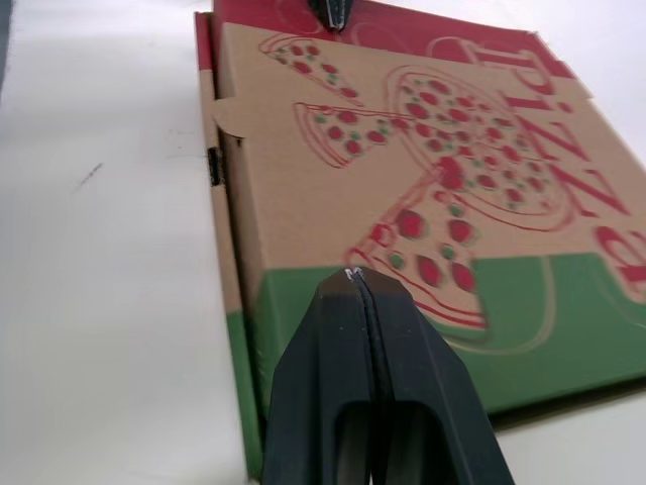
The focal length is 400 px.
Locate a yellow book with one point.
I can't answer that: there isn't a yellow book in the photo.
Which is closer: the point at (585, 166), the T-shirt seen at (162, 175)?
I can't find the T-shirt in this picture.
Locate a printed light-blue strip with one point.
I don't see any printed light-blue strip in this image.
